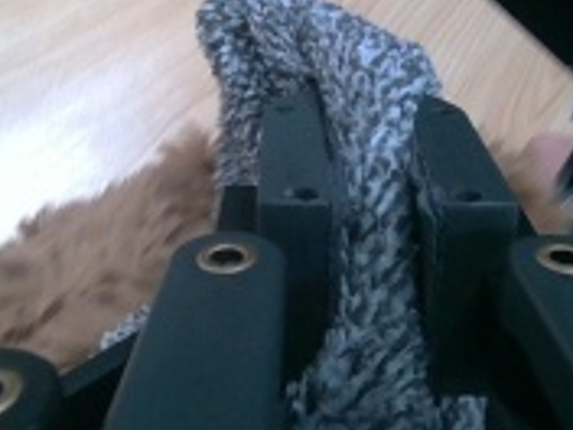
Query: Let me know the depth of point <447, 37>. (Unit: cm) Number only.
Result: 38.8
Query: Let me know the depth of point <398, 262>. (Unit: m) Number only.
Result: 0.093
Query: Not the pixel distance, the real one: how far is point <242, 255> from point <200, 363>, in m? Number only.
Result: 0.019
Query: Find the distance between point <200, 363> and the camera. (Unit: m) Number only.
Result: 0.063
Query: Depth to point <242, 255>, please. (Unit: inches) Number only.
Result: 3.1
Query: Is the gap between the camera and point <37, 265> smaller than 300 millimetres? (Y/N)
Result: Y
